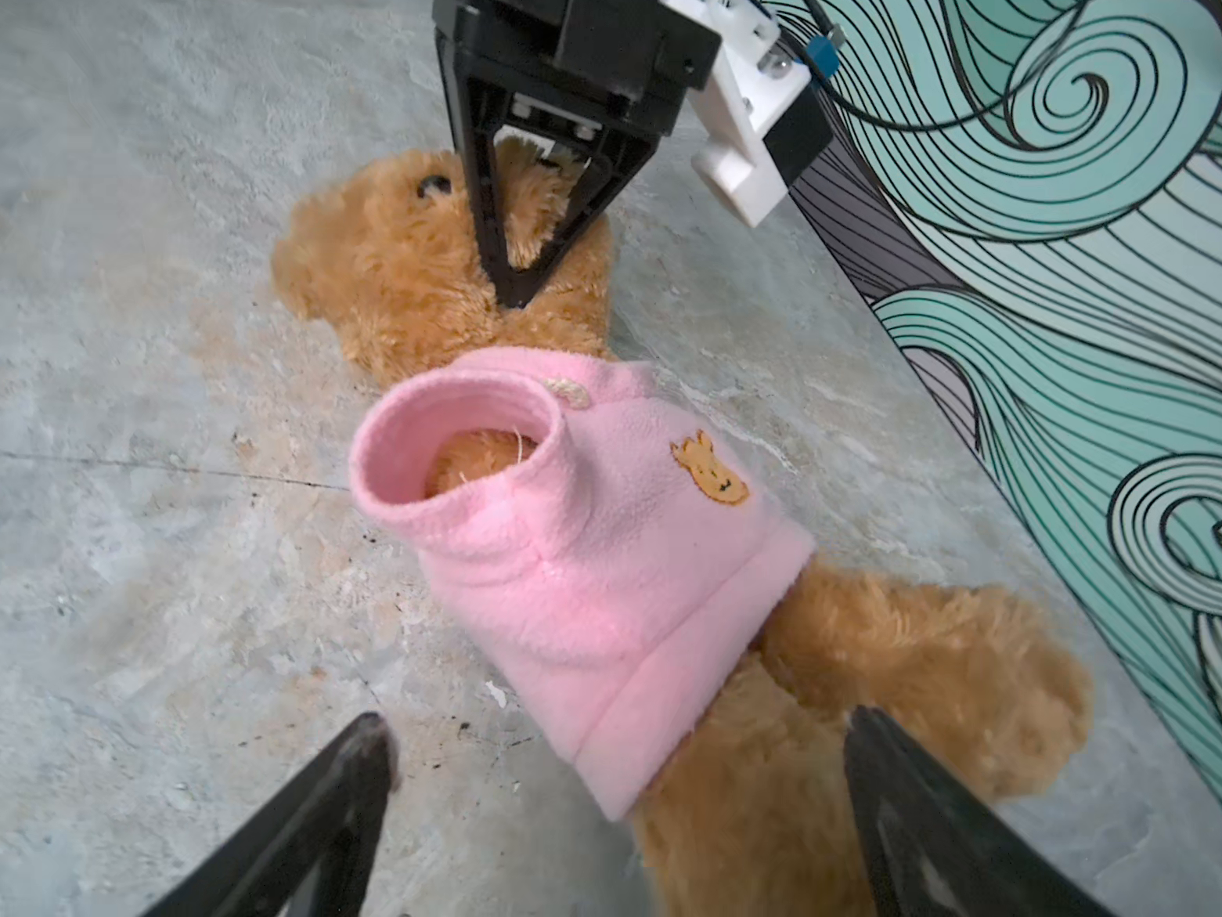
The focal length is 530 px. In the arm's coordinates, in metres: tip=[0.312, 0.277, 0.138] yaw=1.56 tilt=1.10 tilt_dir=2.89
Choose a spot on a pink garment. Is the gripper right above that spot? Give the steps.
Pink garment: pixel (601, 566)
Spot straight below the gripper: (462, 779)
Gap right in the picture ≈ 0.009 m
Gap up in the picture ≈ 0.041 m
Picture right, in the arm's axes = (cos(yaw), sin(yaw)) = (cos(1.56), sin(1.56)) = (0.011, 1.000)
Picture up, in the arm's axes = (-sin(yaw), cos(yaw)) = (-1.000, 0.011)
Move = gap right × picture right + gap up × picture up = 0.009 × (0.011, 1.000) + 0.041 × (-1.000, 0.011) = (-0.041, 0.009) m
Target = tip + move = (0.312, 0.277) + (-0.041, 0.009) = (0.271, 0.286) m
Length of the move = √((-0.041)² + 0.009²) = 0.042 m
Lined up (within 0.02 m)? 0.042 ≥ 0.02, so no
